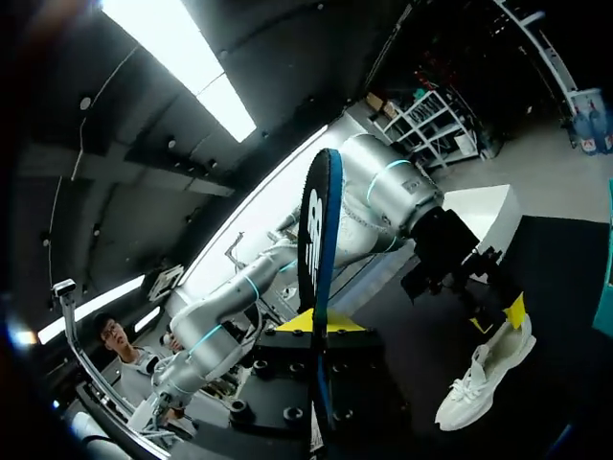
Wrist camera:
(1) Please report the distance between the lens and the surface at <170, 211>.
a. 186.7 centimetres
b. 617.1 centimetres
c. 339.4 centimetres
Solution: c
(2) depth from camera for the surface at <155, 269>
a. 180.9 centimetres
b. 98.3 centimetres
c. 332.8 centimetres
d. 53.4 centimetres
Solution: c
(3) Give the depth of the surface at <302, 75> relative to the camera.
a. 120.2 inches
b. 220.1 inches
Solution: a
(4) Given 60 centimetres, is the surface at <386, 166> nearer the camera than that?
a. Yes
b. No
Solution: a
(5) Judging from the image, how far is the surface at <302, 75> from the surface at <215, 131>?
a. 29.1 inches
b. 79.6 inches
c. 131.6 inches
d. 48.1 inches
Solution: b
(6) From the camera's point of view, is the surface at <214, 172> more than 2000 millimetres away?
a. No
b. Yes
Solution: b
